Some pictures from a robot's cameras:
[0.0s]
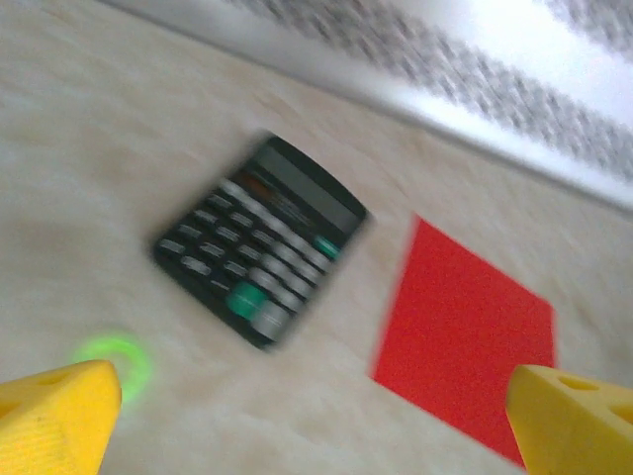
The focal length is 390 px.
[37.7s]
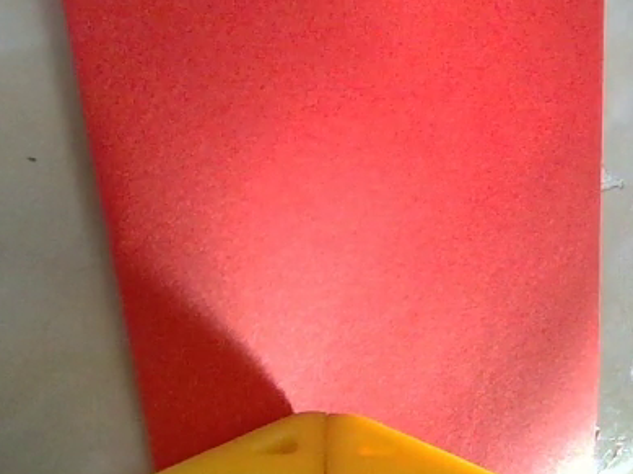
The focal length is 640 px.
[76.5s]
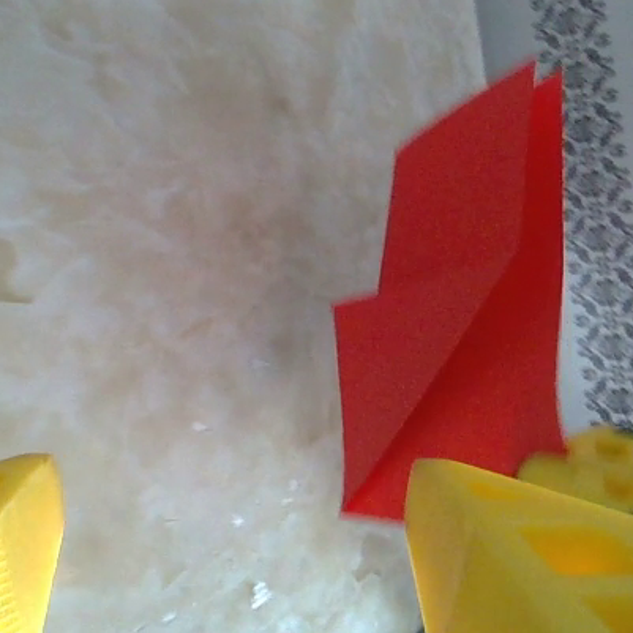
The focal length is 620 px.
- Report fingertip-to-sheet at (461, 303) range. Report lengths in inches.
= 6.7
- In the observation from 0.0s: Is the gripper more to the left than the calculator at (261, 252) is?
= Nope.
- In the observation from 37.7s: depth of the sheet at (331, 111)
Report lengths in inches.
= 3.4
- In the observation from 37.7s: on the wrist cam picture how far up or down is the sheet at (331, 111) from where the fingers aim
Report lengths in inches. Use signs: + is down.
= -1.8
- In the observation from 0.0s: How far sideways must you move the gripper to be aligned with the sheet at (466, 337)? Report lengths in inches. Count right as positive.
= 5.7
